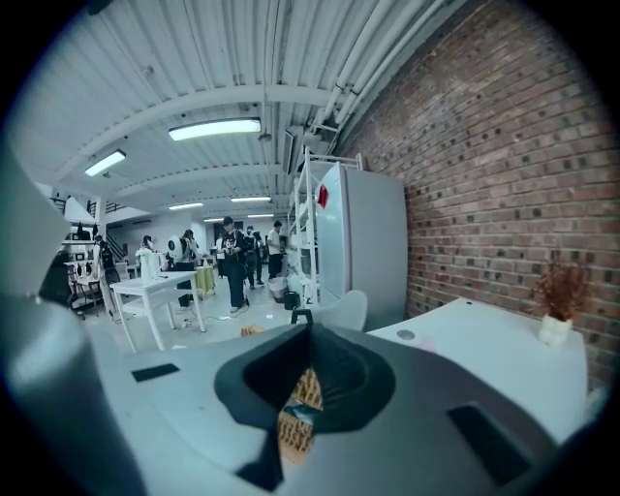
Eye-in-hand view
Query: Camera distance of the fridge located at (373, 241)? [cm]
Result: 90.0 cm.
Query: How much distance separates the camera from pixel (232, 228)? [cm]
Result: 251.6 cm.
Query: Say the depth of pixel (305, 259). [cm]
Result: 214.6 cm.
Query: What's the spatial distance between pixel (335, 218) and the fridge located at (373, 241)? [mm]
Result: 286 mm.
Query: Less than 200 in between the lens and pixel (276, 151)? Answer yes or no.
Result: Yes.
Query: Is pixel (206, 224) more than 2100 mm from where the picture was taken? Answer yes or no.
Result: Yes.
